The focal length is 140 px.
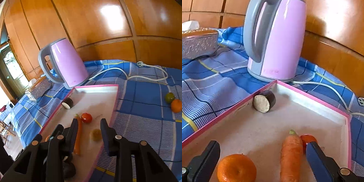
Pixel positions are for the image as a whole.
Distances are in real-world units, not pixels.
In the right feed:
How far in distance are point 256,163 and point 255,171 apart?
29 mm

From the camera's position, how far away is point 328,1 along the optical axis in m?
0.416

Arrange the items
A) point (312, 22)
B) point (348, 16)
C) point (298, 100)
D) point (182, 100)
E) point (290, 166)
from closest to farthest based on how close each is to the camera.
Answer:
point (290, 166)
point (182, 100)
point (298, 100)
point (348, 16)
point (312, 22)

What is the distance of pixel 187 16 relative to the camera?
0.807 meters

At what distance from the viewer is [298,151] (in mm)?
159

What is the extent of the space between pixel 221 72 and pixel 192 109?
0.568 feet

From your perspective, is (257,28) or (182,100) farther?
(257,28)

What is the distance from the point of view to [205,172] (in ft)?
0.230

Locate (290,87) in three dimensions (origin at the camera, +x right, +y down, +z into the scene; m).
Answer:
(0.040, -0.008, 0.319)

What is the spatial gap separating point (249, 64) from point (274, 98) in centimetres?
17.5

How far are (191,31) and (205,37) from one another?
5.3cm

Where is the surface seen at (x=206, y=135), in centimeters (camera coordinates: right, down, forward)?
(-8.3, 5.5, 15.6)

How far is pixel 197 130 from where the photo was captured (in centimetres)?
14.0

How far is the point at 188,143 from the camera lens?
0.418ft

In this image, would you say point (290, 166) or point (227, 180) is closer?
point (227, 180)

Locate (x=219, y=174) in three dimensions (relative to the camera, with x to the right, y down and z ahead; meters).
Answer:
(-0.053, 0.082, 0.114)

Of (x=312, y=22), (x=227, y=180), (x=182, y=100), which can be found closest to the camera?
(x=227, y=180)

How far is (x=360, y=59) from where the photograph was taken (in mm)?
435

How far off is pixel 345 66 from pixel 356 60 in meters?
0.049

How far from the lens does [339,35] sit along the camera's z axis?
0.443 metres

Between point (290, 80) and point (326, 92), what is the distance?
123mm

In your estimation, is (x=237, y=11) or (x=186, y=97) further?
(x=237, y=11)

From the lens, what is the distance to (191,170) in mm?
63
